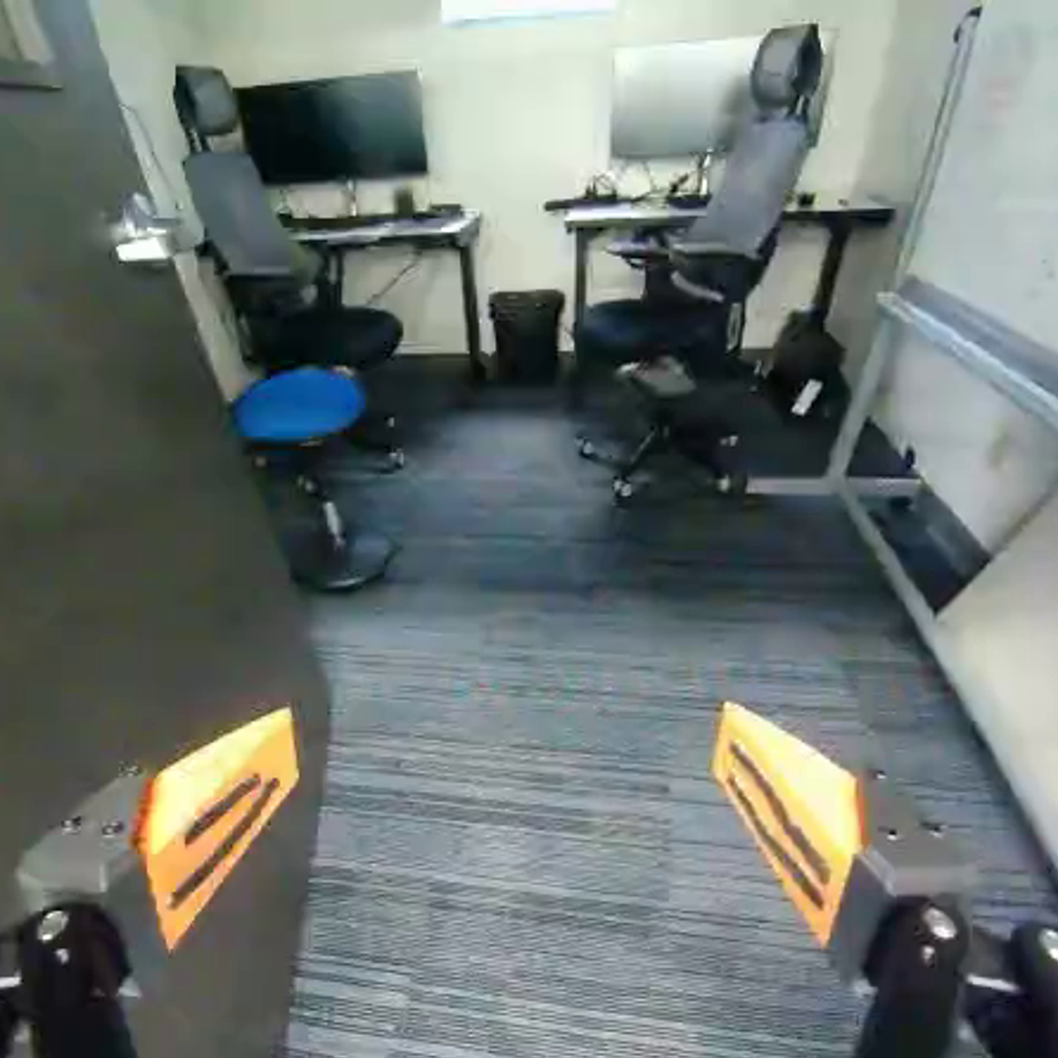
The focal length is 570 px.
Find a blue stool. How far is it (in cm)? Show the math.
Position in the image: (292, 413)
Opposite edges: (287, 372), (358, 586)
Size in pixels = √((358 − 287)² + (586 − 372)²) = 225 px
Physical size ≈ 59.7 cm
Depth = focal length × physical size / size in pixels = 570 × 59.7 / 225 = 151.2 cm
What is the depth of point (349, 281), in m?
2.954
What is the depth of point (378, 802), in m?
1.146
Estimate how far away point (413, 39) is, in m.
2.284
